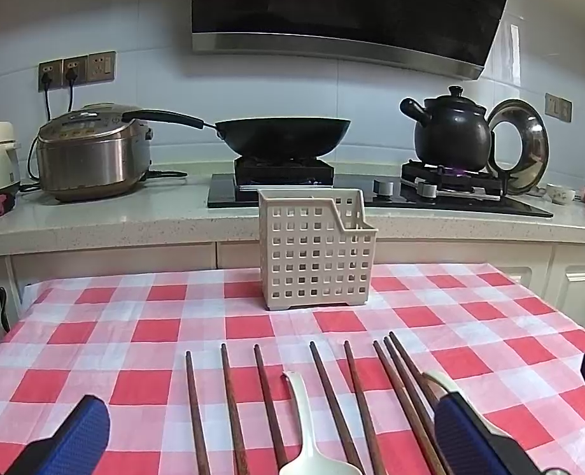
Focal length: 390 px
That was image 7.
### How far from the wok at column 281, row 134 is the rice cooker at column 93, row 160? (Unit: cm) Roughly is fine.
40 centimetres

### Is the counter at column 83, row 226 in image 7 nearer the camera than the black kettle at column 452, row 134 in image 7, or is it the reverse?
the counter

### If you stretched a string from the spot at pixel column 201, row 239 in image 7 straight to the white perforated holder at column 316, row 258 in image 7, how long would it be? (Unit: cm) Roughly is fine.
21 centimetres

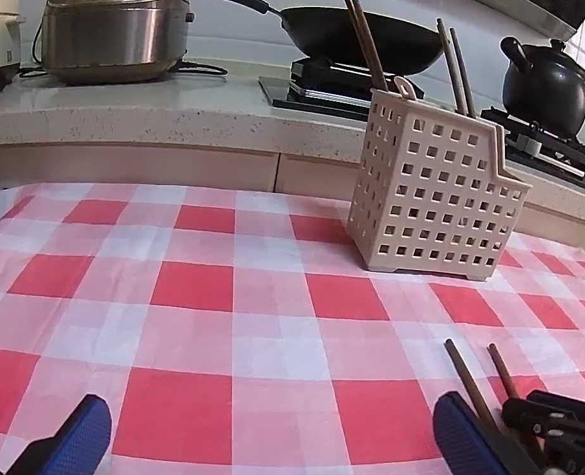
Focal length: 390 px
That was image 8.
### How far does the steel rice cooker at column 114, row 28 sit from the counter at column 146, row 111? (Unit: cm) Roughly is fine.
27 centimetres

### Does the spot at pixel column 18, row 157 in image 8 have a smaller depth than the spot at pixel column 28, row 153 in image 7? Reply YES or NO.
YES

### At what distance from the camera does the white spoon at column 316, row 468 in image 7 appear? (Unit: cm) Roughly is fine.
24 centimetres

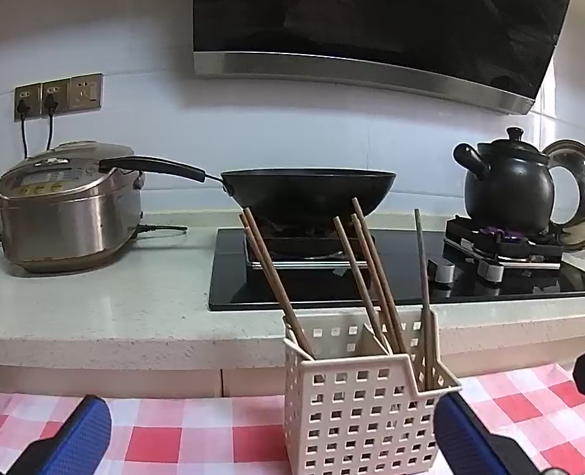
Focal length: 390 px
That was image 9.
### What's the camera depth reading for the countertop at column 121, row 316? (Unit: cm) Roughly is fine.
44 centimetres

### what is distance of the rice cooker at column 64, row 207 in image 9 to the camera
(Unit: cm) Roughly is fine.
55 centimetres

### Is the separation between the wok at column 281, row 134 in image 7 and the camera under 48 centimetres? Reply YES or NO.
NO

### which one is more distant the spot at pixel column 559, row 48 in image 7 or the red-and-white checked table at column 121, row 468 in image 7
the spot at pixel column 559, row 48 in image 7

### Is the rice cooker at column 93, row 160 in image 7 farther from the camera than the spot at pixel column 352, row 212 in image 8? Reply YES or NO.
YES

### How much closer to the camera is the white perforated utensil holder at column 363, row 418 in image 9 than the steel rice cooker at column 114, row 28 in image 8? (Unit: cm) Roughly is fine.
22 centimetres

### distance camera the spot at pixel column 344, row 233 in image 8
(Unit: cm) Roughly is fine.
40 centimetres

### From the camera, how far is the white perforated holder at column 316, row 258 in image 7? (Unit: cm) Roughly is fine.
50 centimetres

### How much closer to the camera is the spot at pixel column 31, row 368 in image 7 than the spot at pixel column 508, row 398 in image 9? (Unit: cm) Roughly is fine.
10 centimetres

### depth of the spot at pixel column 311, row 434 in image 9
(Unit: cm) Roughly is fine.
29 centimetres

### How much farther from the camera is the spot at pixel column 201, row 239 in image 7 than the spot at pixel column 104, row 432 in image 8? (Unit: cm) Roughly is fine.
51 centimetres

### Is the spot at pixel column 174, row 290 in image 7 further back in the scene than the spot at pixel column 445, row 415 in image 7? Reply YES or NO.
YES

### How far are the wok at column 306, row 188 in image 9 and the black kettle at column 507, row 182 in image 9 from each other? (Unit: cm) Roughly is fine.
43 centimetres

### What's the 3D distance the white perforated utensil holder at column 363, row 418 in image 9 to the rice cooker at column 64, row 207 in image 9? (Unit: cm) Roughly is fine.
53 centimetres

